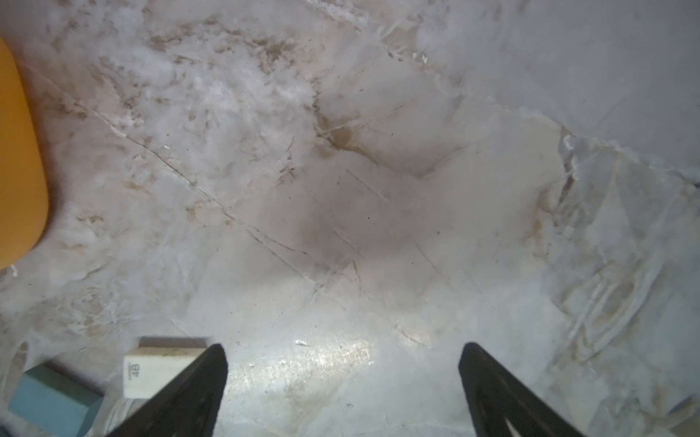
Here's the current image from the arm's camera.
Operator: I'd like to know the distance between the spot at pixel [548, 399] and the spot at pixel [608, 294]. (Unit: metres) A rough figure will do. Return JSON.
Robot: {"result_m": 0.07}
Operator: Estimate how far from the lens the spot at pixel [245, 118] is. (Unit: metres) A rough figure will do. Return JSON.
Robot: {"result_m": 0.14}
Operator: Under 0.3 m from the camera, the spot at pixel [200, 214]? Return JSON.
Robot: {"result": true}
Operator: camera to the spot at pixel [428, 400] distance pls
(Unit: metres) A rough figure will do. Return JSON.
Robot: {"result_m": 0.15}
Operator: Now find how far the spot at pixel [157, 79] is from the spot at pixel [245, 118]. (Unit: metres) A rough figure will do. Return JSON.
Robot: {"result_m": 0.06}
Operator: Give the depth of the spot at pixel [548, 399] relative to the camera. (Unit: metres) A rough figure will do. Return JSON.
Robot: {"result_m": 0.15}
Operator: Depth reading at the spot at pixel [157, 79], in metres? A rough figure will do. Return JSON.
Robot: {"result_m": 0.14}
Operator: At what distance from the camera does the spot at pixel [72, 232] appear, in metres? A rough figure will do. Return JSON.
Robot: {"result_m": 0.15}
